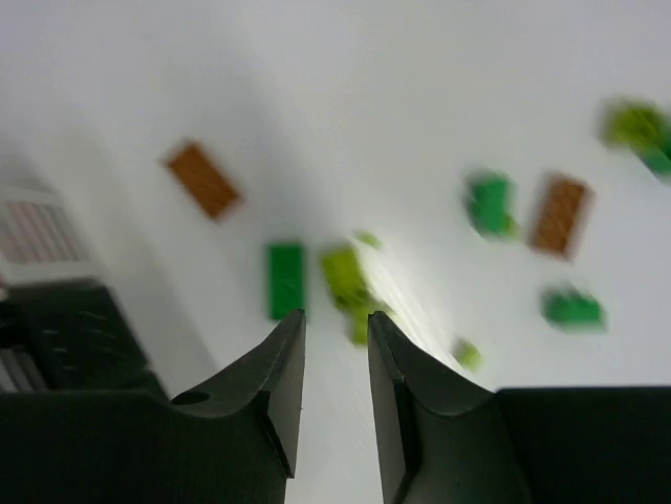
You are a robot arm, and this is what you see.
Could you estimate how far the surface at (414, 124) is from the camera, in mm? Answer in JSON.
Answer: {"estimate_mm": 341}
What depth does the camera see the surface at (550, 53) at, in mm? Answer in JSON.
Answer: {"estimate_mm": 341}
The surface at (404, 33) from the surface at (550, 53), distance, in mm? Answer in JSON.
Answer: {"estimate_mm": 124}
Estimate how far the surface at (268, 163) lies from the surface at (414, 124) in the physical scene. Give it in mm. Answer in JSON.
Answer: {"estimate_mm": 125}
